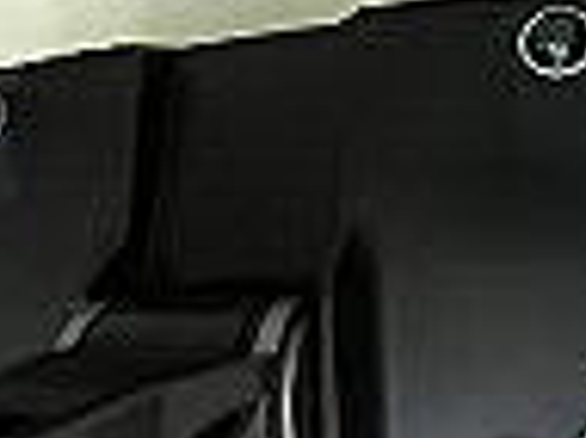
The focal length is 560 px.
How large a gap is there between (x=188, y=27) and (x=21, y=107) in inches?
13.35

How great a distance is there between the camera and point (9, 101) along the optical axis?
572 millimetres

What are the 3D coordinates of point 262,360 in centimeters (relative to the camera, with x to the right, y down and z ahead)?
(-1.7, 8.2, 33.1)

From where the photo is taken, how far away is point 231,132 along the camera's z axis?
524mm

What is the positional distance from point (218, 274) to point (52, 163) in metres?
0.198

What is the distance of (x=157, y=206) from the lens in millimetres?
526

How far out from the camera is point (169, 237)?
1.705 ft

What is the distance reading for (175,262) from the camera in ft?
1.677

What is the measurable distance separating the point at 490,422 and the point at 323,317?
13.6cm

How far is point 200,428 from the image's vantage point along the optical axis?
285 millimetres

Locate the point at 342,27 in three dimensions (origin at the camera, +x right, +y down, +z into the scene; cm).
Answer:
(4.1, -15.9, 45.3)

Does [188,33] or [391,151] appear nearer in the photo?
[391,151]

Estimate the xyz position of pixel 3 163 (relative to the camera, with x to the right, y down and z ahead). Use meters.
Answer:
(-0.277, -0.055, 0.570)

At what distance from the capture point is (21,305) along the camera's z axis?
53.8cm

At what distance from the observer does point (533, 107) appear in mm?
394

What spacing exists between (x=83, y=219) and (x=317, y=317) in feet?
0.844

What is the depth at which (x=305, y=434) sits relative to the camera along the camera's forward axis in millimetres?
359

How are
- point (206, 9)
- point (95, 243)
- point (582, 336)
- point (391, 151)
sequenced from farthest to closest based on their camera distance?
point (206, 9) > point (95, 243) > point (391, 151) > point (582, 336)

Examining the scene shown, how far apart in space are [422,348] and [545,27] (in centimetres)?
25.3

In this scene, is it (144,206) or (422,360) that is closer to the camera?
(422,360)

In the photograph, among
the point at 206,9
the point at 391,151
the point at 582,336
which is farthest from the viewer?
the point at 206,9

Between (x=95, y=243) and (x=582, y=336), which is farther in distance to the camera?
(x=95, y=243)

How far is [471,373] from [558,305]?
0.252ft
